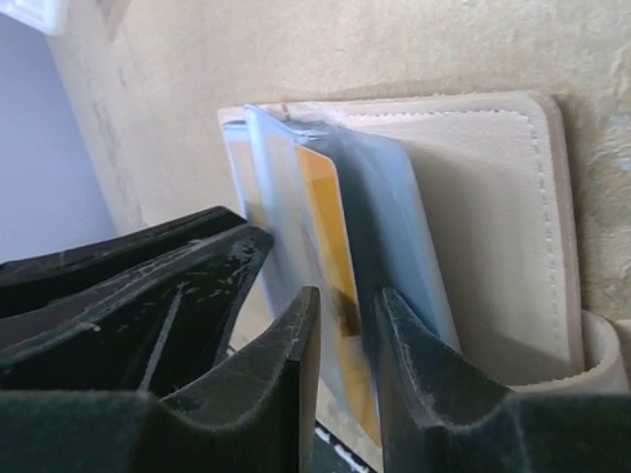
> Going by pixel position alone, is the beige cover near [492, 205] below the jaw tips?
No.
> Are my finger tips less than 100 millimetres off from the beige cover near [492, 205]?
Yes.
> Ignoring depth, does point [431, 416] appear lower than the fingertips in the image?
Yes.
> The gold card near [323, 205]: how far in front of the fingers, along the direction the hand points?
~0.5 inches.
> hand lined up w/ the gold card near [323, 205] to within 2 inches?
Yes.
